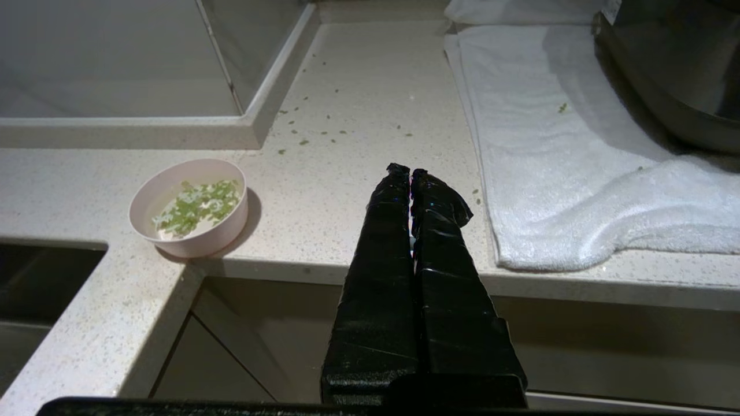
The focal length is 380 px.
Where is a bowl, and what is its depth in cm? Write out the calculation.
Location: (201, 171)
Endpoints: (128, 210), (246, 206)
Apparent size = √((246 − 128)² + (210 − 206)²) = 118 px
Physical size ≈ 12.1 cm
Distance = focal length × physical size ÷ apparent size = 380 × 12.1 ÷ 118 = 39.0 cm
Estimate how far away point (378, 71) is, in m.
0.623
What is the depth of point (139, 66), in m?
0.453
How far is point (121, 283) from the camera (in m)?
0.382
